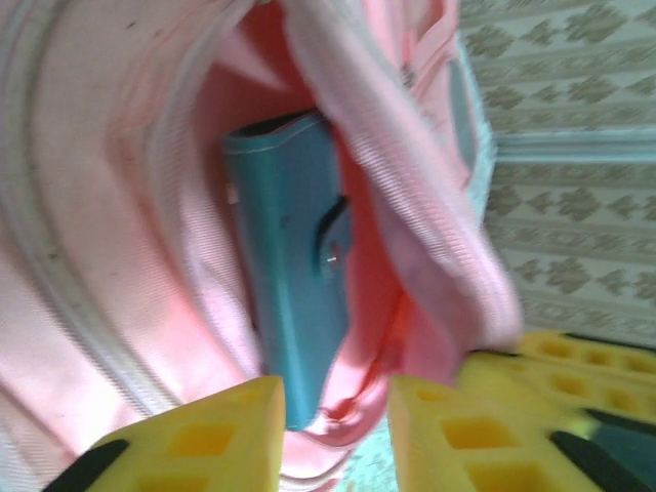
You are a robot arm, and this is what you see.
Query: The blurred teal case at (x=292, y=276) — depth?
A: 137mm B: 243mm
Result: A
Query: The blurred teal case at (x=292, y=276) to the spot at pixel (x=78, y=222), how far?
A: 40mm B: 167mm C: 104mm D: 65mm
Result: D
Query: If I'm looking through this camera, how far away is the pink bag at (x=82, y=226)?
A: 108mm B: 54mm C: 215mm
Result: A
Query: Is it the spot at pixel (x=235, y=271) or the spot at pixel (x=168, y=38) that's closer to the camera?
A: the spot at pixel (x=235, y=271) B: the spot at pixel (x=168, y=38)
Result: B
Query: Let me know whether the spot at pixel (x=78, y=222) is farther from the camera than 230mm.
A: No B: Yes
Result: A
Query: Distance from camera: which is greater, the spot at pixel (x=598, y=69) or the spot at pixel (x=554, y=399)?
A: the spot at pixel (x=554, y=399) B: the spot at pixel (x=598, y=69)
Result: B
